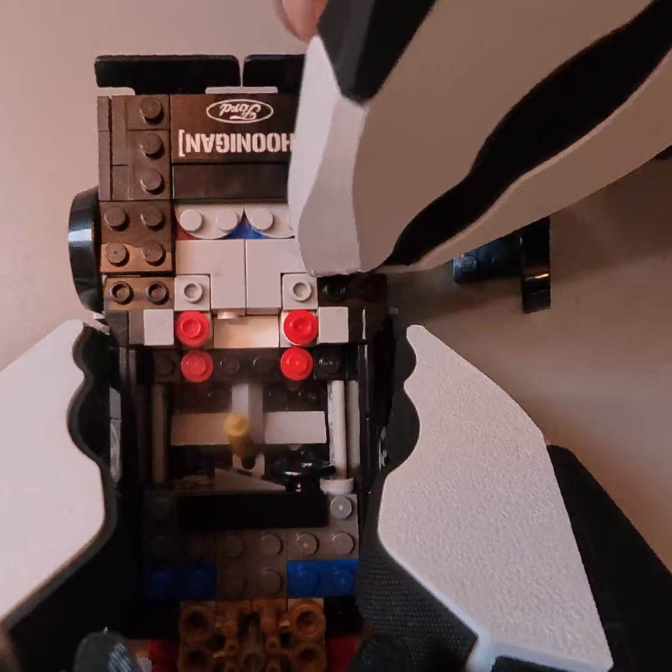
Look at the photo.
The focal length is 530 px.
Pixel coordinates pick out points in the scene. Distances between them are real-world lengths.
dist point [400, 193] to point [593, 393]: 0.099 metres
nearest pick (point [424, 96], point [274, 63]): point [424, 96]
sensor-to-point [176, 549] distance: 0.111 metres
point [400, 193] distance from viewpoint: 0.088 metres
3D dist point [499, 218] to point [424, 96]: 0.039 metres
closer to camera (point [327, 490] vs point [593, 393]): point [327, 490]
